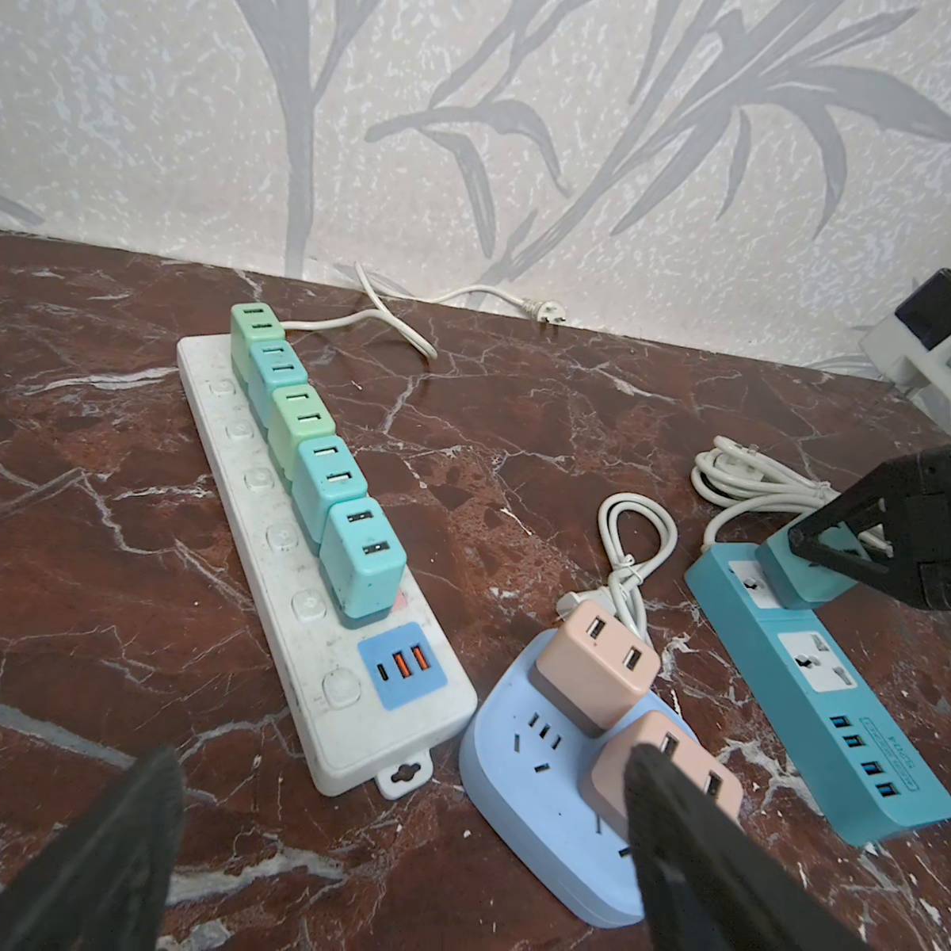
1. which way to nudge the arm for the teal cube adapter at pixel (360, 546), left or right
Left!
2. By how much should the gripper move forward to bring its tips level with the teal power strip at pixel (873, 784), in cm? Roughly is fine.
I'd say 11 centimeters.
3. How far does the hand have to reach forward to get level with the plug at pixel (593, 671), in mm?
About 107 millimeters, forward only.
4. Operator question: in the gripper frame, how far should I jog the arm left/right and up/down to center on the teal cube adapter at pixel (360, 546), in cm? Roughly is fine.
You'd move 2 centimeters to the left and 5 centimeters down.
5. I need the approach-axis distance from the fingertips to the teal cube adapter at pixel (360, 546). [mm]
139 millimeters forward.
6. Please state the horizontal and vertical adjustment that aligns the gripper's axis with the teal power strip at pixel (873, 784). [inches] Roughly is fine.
Aligning the claw with the teal power strip at pixel (873, 784) in the end effector's frame takes 9 inches to the right and 6 inches down.
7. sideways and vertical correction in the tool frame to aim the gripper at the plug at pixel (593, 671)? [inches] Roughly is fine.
The sideways and vertical offset from the gripper's axis to the plug at pixel (593, 671) is 3 inches to the right and 3 inches down.
